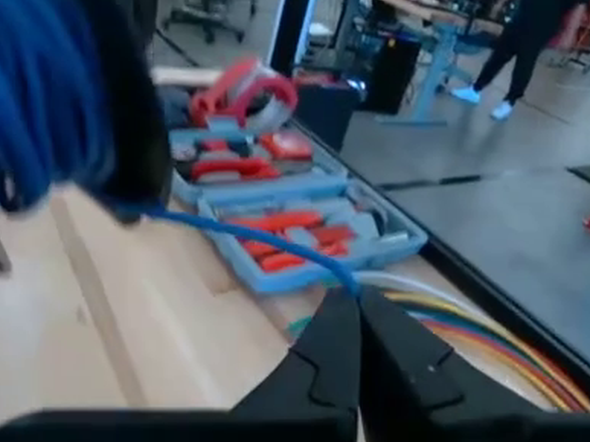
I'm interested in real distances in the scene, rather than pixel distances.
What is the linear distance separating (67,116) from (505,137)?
160.73 inches

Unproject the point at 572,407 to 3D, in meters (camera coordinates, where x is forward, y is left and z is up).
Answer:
(0.364, -0.211, -0.142)

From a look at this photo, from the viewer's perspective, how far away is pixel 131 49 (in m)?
0.116

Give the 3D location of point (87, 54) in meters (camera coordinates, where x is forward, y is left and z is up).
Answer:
(0.111, 0.046, 0.037)

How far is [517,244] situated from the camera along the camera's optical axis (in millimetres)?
2353

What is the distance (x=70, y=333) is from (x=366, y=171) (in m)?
2.406

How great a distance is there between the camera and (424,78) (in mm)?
3479

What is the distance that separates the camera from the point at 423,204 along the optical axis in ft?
8.110

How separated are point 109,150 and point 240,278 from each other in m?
0.300

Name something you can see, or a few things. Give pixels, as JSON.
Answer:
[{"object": "blue cord", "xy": [223, 230]}]

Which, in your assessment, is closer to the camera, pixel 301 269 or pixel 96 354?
pixel 96 354

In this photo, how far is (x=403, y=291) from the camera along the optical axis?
1.416 ft

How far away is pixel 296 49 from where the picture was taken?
99.03 inches

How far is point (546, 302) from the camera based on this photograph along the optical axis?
6.510 feet

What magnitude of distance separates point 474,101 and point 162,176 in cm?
466.7

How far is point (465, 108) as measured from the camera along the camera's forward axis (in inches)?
164.45

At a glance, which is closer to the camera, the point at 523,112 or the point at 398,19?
the point at 398,19

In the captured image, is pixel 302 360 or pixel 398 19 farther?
pixel 398 19
